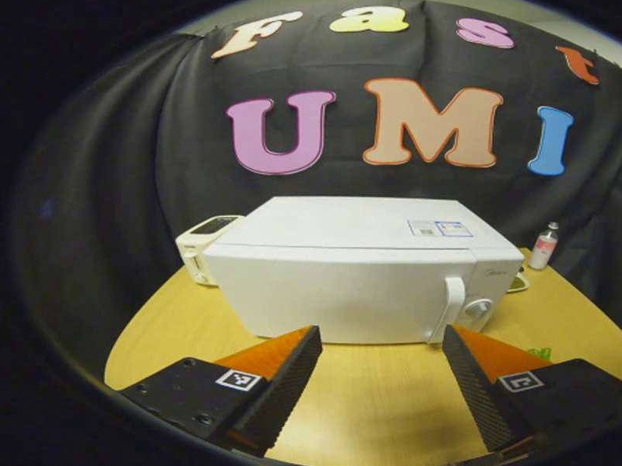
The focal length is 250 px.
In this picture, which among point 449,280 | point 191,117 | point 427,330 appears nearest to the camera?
point 449,280

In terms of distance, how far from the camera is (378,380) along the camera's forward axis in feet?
1.026

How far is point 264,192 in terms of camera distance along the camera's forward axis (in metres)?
0.725

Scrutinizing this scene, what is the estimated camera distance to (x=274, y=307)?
350 mm

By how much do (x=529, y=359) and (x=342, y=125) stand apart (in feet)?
2.069

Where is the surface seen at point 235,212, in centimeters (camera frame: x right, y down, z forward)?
(-24.4, -7.2, 76.9)

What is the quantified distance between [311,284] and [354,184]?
0.413 metres

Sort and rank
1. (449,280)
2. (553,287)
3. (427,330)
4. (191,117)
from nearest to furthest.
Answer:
(449,280) → (427,330) → (553,287) → (191,117)

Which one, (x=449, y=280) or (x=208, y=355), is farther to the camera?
(x=208, y=355)

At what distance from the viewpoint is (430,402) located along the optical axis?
25.0 centimetres

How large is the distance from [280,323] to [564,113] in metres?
0.892

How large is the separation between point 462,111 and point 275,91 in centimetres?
49.7

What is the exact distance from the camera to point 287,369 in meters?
0.095

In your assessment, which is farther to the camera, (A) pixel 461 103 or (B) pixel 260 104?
(B) pixel 260 104

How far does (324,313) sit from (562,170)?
756 mm

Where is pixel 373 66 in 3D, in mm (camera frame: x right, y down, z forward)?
(116, -481, 485)

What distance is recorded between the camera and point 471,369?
75 mm

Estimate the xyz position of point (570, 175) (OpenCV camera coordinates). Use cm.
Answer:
(71.1, -20.8, 39.6)

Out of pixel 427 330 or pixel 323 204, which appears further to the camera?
pixel 323 204

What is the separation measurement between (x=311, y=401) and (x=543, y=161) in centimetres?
83.3

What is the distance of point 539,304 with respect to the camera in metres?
0.371

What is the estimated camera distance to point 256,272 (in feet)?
1.031

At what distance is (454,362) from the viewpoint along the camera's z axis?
4.01 inches
